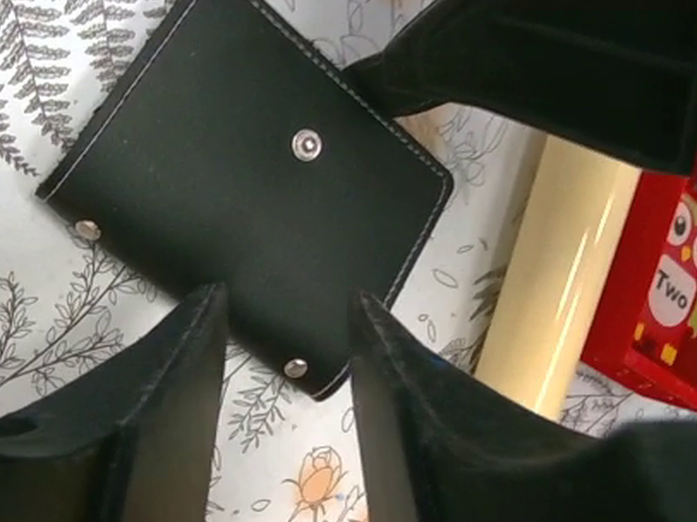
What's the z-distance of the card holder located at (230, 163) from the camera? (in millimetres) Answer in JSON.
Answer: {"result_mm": 183}
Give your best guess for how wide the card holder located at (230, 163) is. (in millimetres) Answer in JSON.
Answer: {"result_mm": 103}
